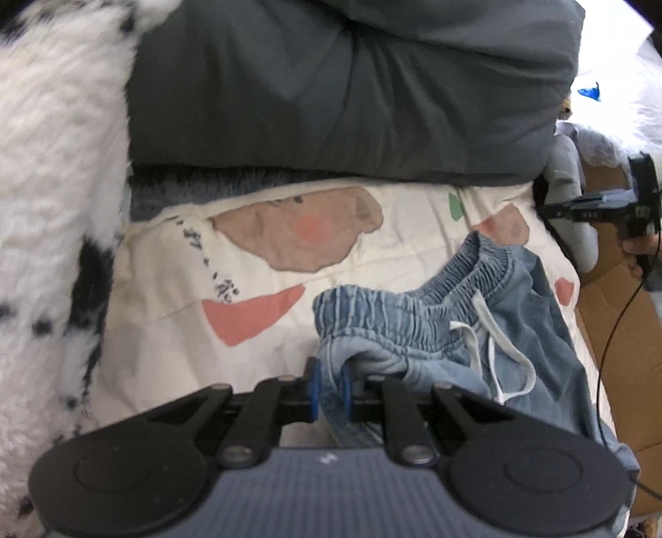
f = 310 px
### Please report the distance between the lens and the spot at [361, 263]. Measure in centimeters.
Approx. 31.2 cm.

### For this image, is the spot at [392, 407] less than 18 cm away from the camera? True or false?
True.

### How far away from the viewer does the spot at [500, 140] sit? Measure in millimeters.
Approx. 376 mm.

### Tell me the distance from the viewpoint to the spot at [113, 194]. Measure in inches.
Approx. 4.3 in.

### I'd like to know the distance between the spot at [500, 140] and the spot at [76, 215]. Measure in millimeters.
Approx. 492 mm.

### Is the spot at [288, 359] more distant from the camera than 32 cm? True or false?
False.

